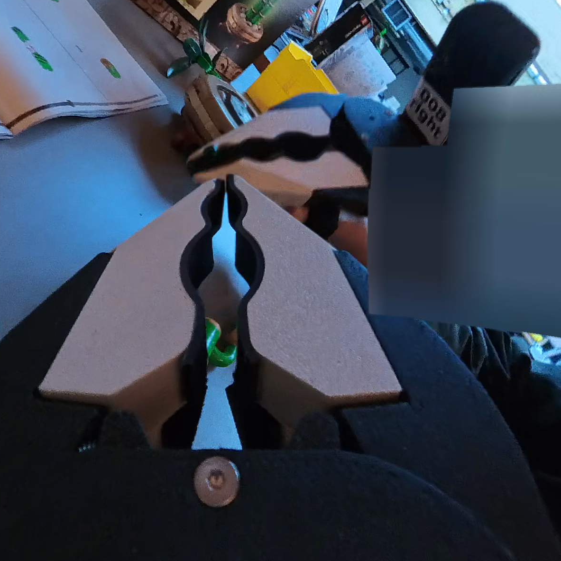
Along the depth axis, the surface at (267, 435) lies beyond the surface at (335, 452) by 0.158 m.
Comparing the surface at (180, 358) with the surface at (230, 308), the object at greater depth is the surface at (230, 308).
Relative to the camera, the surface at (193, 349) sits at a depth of 0.074 m.
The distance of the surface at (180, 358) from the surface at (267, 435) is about 0.160 m.
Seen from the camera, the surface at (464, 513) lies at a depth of 0.058 m.
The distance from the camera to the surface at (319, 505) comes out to 0.055 m.
